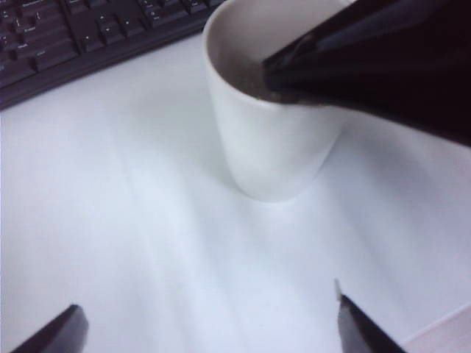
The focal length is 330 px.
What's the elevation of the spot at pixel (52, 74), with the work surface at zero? approx. 2.0 centimetres
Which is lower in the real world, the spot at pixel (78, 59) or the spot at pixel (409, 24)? the spot at pixel (78, 59)
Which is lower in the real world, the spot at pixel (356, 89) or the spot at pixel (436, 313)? the spot at pixel (436, 313)
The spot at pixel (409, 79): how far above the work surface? approx. 14.5 centimetres
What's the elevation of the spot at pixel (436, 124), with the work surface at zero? approx. 13.7 centimetres
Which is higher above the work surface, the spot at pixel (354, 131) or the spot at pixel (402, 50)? the spot at pixel (402, 50)
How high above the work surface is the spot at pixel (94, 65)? approx. 1.6 centimetres
